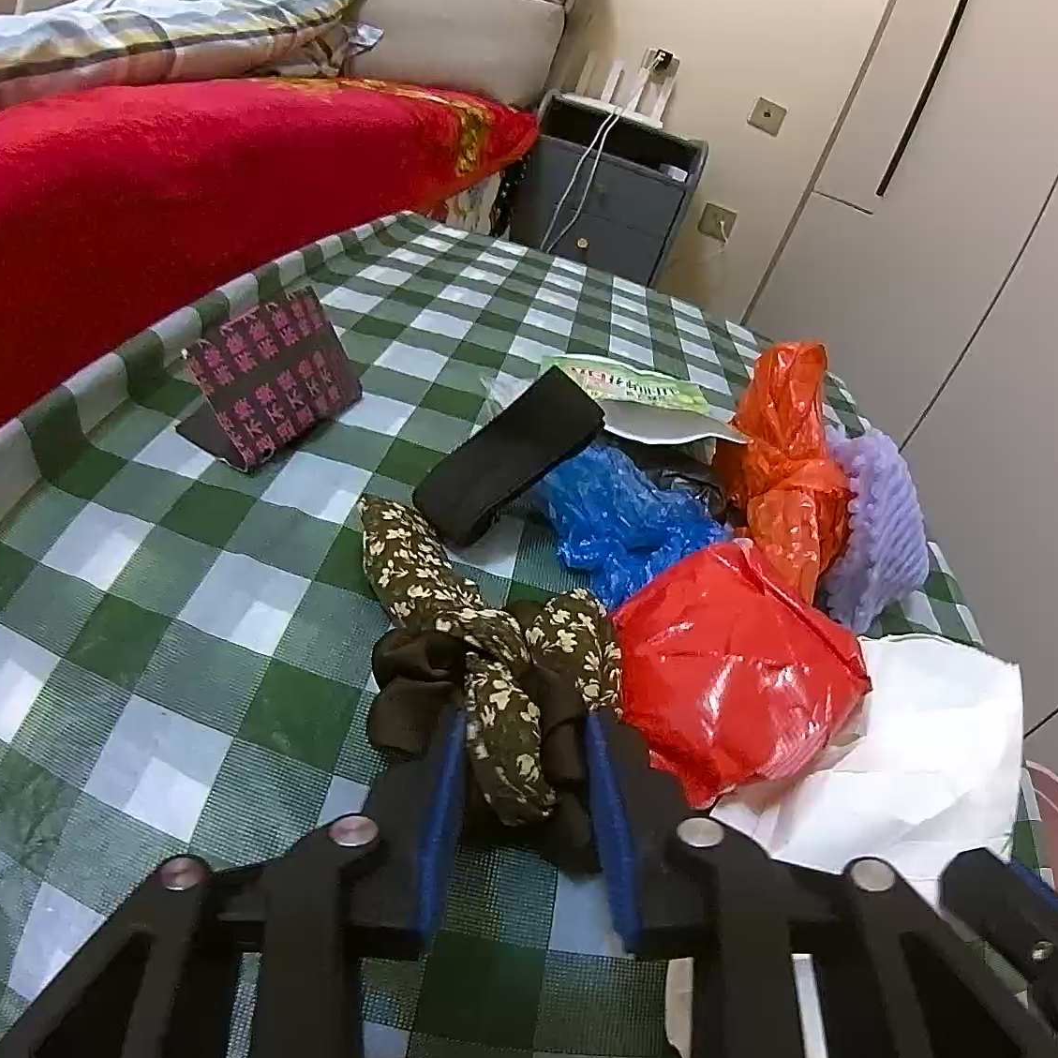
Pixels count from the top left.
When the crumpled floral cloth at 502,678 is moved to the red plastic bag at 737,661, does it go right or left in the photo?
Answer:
right
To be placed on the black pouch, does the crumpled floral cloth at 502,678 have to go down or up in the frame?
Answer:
up
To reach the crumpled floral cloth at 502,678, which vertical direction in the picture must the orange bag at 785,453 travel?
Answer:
down
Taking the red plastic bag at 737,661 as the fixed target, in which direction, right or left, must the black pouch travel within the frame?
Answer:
right
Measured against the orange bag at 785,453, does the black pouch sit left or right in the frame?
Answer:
left
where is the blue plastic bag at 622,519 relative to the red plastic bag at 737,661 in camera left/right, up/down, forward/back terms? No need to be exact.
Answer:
2 centimeters left, then 4 centimeters up, then 6 centimeters forward
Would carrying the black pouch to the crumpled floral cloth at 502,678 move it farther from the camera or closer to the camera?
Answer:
closer
